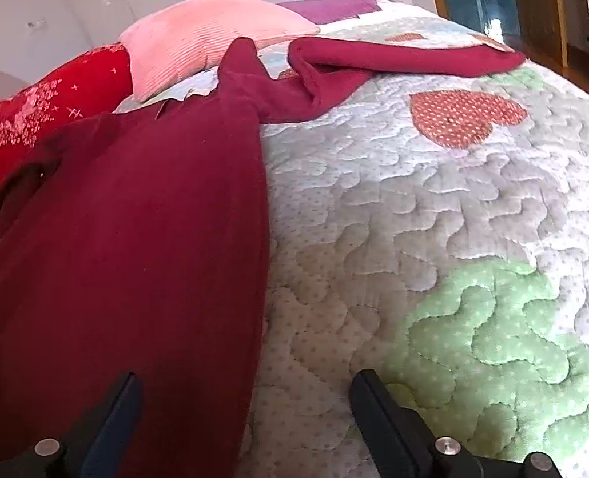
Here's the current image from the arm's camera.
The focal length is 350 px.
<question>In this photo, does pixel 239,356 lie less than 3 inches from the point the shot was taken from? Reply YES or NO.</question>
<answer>NO</answer>
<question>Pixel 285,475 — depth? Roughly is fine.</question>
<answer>approximately 4 inches</answer>
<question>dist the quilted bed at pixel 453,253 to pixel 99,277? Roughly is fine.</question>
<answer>approximately 7 inches</answer>
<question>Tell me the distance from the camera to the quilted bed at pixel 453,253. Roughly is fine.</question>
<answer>approximately 6 inches</answer>
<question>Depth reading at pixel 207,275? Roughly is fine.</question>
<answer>approximately 6 inches</answer>
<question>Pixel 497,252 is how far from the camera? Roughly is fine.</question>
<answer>approximately 5 inches</answer>
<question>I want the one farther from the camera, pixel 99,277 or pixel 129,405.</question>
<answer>pixel 99,277</answer>
